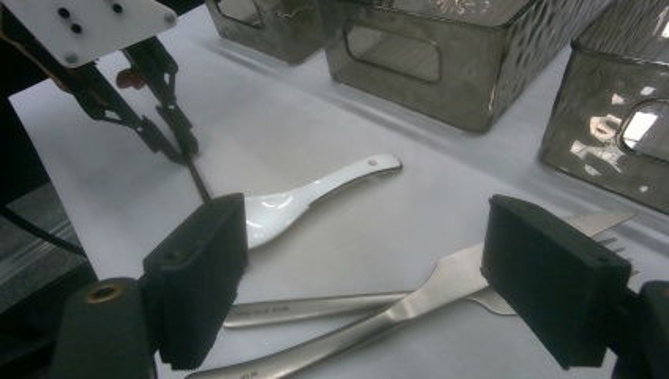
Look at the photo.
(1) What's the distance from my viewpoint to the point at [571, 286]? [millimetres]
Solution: 67 millimetres
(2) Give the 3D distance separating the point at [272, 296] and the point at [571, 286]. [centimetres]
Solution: 15.1 centimetres
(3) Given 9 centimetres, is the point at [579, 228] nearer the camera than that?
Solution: No
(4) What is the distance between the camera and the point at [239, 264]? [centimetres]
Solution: 9.2 centimetres
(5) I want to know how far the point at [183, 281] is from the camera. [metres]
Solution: 0.065 metres
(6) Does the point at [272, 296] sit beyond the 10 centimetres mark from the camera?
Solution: Yes
